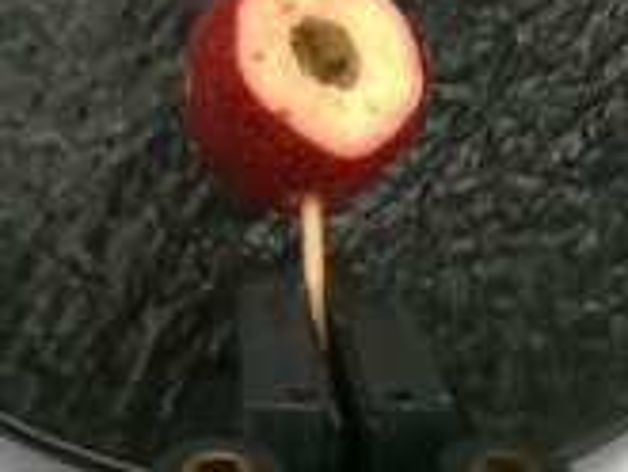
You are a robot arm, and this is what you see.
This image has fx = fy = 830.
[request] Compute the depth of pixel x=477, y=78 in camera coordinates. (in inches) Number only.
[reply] 7.0
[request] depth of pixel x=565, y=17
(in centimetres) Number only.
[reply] 18.8
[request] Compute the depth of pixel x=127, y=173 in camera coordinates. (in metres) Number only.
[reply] 0.150
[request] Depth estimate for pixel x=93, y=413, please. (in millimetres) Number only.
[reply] 117
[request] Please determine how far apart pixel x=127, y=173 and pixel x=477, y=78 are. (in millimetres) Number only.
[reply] 76
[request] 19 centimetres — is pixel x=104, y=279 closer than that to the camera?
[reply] yes
